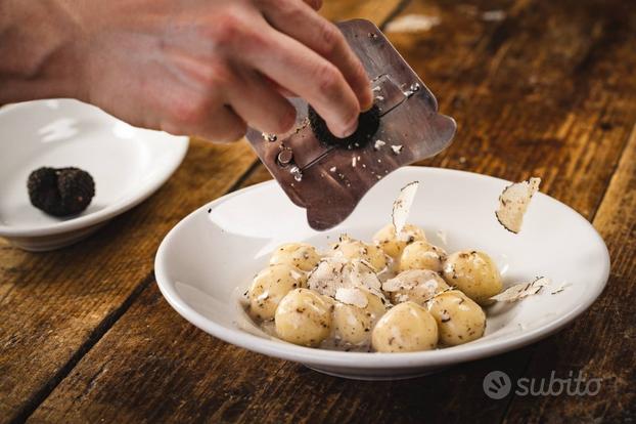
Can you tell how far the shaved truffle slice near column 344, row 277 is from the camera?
64.8 cm
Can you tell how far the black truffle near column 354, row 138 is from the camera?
65.8 cm
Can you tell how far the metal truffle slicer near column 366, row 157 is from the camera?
65.6 cm
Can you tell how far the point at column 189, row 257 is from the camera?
68.2 cm
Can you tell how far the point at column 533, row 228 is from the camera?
69.6 cm
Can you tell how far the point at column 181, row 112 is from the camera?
57.9 cm
